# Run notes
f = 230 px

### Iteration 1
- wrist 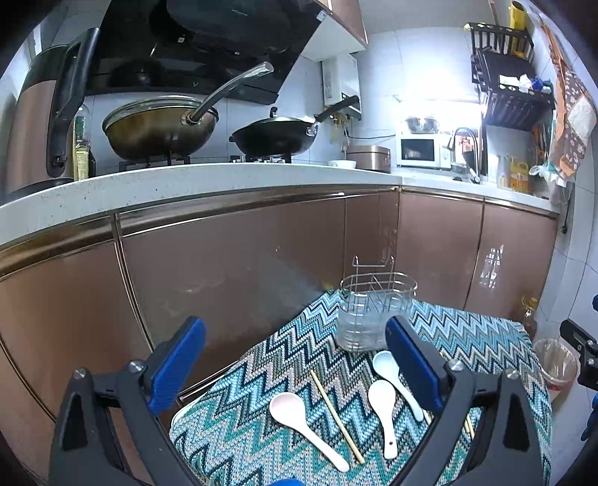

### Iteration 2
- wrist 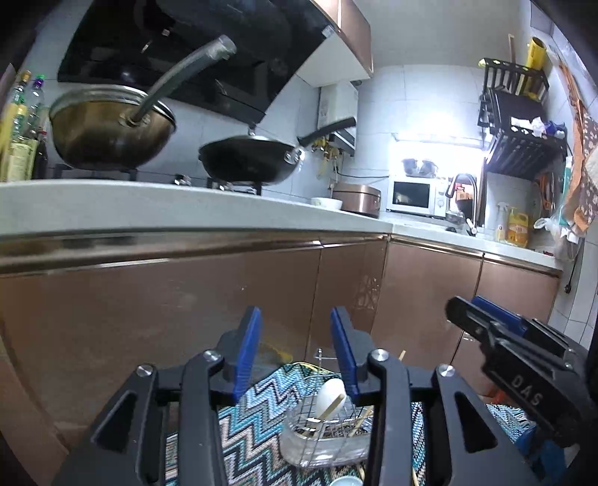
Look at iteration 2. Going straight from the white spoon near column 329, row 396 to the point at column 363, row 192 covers 1260 mm.

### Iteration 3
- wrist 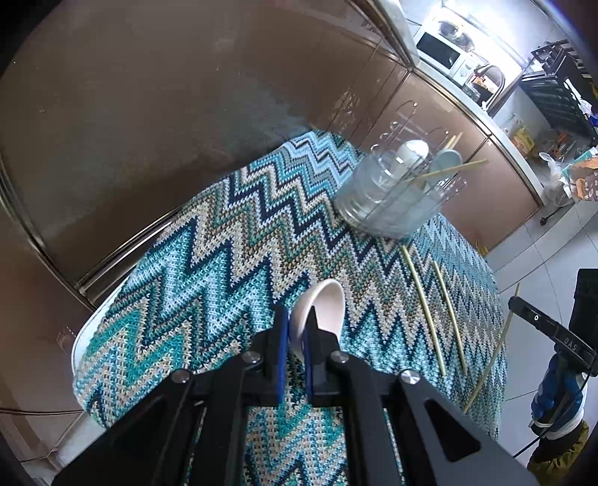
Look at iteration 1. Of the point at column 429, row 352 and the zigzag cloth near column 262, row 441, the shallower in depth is the point at column 429, row 352.
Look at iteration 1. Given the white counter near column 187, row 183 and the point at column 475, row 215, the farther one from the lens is the point at column 475, row 215.
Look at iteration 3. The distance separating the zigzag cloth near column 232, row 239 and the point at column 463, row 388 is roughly 357 mm.
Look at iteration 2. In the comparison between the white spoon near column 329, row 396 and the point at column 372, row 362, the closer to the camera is the point at column 372, row 362.
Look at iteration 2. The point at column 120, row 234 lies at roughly 178 mm from the camera.
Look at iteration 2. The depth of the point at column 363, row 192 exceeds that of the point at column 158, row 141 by 935 mm.
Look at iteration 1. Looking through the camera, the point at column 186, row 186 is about 284 mm away.
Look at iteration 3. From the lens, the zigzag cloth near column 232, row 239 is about 211 mm away.
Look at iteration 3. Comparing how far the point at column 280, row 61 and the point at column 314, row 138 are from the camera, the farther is the point at column 314, row 138.
